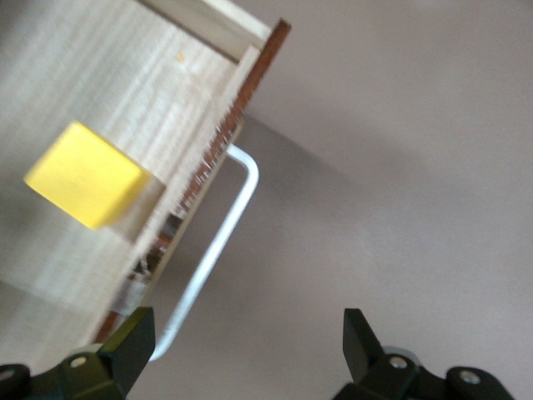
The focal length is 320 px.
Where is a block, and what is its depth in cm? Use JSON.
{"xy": [87, 175], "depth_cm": 19.9}
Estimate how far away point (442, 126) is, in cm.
42.6
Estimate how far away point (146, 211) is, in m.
0.25
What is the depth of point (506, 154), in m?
0.44
